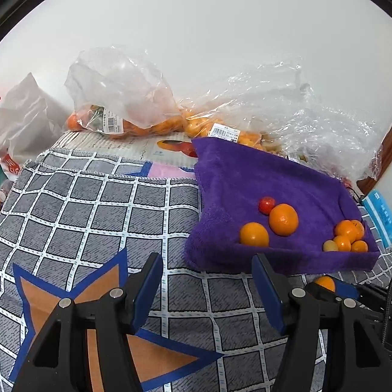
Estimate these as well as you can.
nearest pick (the surface at (x=105, y=150), the purple towel-lined tray at (x=271, y=180)) - The surface at (x=105, y=150).
deeper object, the small red fruit at (x=266, y=205) vs the surface at (x=331, y=80) - The surface at (x=331, y=80).
Euclidean distance the small red fruit at (x=266, y=205) to the surface at (x=105, y=150) - 10.1 inches.
farther one between the surface at (x=256, y=140) and the surface at (x=257, y=325) - The surface at (x=256, y=140).
the surface at (x=85, y=242) camera depth - 6.2 inches.
the surface at (x=306, y=156) camera distance - 13.4 inches.
the surface at (x=98, y=233) z distance from camera - 6.7 inches.
3D distance between the surface at (x=256, y=140) and the purple towel-lined tray at (x=271, y=180) - 3.7 inches.
